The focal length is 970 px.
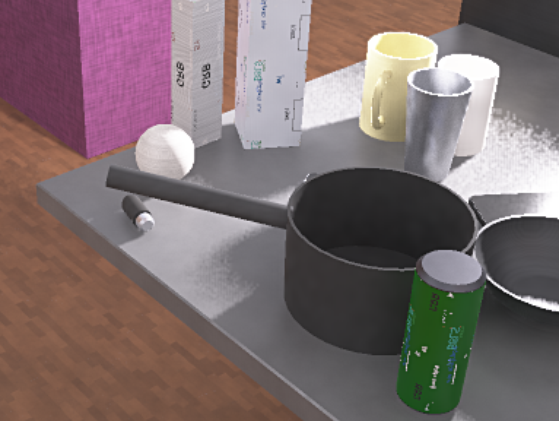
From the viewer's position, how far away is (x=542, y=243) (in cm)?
99.3

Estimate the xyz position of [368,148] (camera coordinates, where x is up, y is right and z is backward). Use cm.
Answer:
(7.5, 10.7, -118.3)

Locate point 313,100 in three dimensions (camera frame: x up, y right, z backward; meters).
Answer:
(0.145, 0.044, -1.284)

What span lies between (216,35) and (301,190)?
273 millimetres

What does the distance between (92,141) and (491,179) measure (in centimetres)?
151.9

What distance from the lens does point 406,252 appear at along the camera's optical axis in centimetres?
99.2

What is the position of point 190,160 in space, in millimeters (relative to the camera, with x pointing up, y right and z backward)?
(56, -99, -1067)

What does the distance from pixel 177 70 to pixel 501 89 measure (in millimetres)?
469

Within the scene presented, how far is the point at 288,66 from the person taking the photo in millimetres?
1115

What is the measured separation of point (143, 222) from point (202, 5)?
256 millimetres

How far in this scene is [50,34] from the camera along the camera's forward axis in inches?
94.38

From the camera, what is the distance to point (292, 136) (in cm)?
116.8

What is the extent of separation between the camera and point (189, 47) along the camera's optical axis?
3.570 feet

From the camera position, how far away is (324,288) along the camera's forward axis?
2.784 feet

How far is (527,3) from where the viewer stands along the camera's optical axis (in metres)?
1.44

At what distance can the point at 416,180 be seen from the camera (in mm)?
950
